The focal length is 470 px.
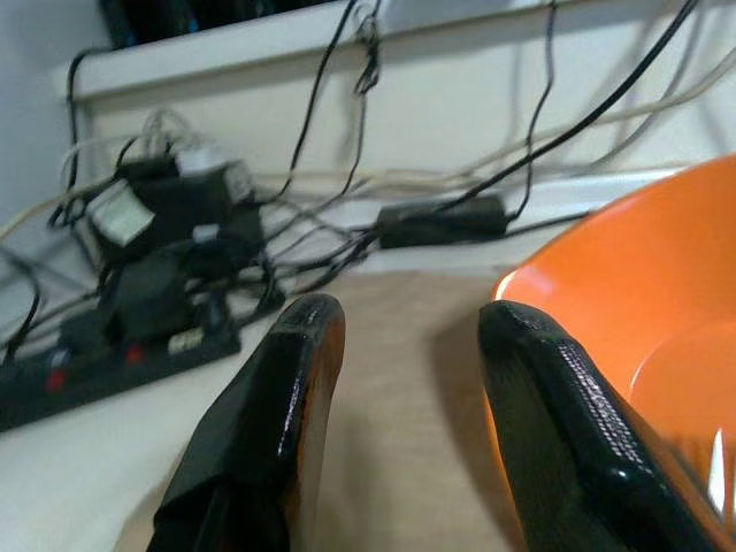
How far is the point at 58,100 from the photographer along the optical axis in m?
0.537

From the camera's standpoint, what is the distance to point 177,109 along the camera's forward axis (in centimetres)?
55.6

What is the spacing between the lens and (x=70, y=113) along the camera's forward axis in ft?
1.795

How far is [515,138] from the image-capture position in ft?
1.575

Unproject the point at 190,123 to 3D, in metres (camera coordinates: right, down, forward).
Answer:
(-0.218, -0.184, 0.558)

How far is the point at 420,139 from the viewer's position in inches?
19.79

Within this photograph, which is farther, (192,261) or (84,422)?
(192,261)

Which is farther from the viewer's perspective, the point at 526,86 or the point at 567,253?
the point at 526,86

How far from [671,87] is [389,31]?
270mm

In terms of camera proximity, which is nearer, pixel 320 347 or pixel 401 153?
pixel 320 347

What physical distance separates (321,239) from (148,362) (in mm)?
229

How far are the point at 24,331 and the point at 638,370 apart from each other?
534mm

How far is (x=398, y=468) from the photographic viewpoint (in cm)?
23.7

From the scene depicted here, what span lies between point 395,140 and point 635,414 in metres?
0.477

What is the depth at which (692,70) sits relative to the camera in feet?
1.404

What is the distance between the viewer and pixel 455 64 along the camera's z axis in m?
0.464

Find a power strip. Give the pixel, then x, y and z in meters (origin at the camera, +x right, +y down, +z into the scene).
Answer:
[102,368], at (-0.198, 0.067, 0.342)

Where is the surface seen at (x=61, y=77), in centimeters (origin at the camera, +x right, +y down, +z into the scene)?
(-35.9, -23.1, 53.6)
